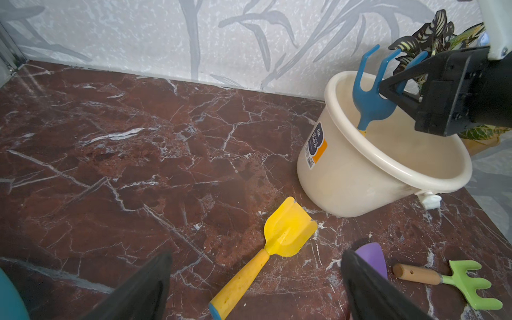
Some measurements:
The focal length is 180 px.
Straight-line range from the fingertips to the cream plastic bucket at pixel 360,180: 21.1cm.
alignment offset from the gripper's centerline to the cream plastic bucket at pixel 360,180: 14.6cm to the right and 4.8cm down.
